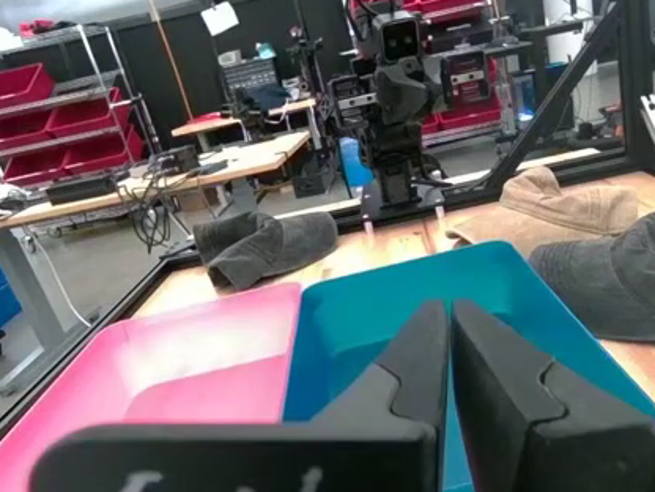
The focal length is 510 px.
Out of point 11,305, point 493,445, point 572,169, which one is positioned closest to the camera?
point 493,445

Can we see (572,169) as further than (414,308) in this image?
Yes

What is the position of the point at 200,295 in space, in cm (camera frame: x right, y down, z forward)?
(-16.4, 6.5, 71.0)

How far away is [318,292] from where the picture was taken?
0.454 m

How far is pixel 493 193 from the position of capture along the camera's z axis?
731 millimetres

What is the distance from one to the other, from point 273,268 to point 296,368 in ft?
1.160

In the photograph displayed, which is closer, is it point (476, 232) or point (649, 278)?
point (649, 278)

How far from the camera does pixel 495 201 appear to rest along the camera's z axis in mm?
733

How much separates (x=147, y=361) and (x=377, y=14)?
0.444 metres

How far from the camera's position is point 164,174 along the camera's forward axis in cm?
229.4

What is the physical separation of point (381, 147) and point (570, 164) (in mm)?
297

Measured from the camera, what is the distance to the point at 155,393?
513 mm

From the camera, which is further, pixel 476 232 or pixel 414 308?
pixel 476 232

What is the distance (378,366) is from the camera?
74mm

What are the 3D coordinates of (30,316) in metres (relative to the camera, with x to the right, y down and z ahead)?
(-1.461, 0.347, 2.778)

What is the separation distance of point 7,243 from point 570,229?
9.049 ft

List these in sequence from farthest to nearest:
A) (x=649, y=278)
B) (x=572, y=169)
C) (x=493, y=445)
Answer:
(x=572, y=169)
(x=649, y=278)
(x=493, y=445)

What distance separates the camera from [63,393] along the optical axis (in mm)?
444

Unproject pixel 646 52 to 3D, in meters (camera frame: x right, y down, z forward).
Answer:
(0.426, -0.259, 0.620)

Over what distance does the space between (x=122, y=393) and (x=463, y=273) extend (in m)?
0.335

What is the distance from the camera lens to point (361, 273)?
1.458ft

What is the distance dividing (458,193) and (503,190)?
0.213 feet

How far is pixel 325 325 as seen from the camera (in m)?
0.464
